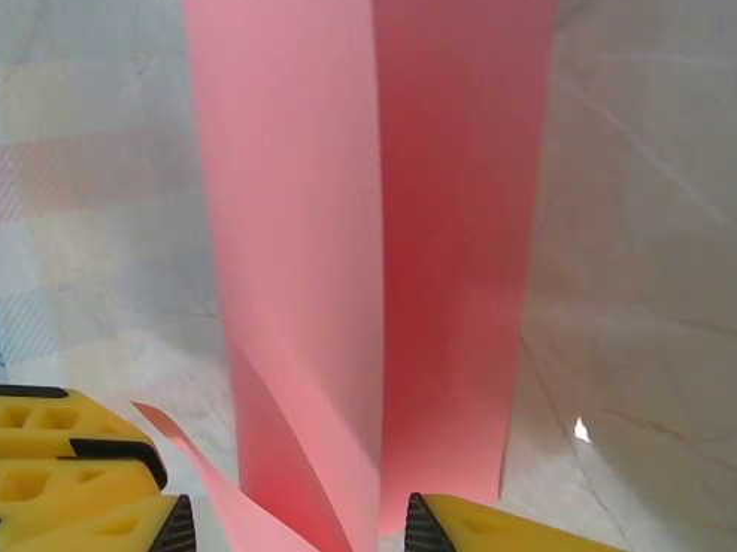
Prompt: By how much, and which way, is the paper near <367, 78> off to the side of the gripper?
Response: Right by 1.2 centimetres.

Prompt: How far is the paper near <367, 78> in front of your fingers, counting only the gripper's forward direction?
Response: 4.6 centimetres.

